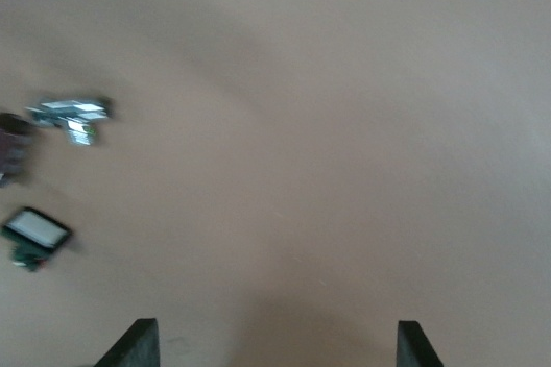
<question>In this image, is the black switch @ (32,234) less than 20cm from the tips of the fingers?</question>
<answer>no</answer>
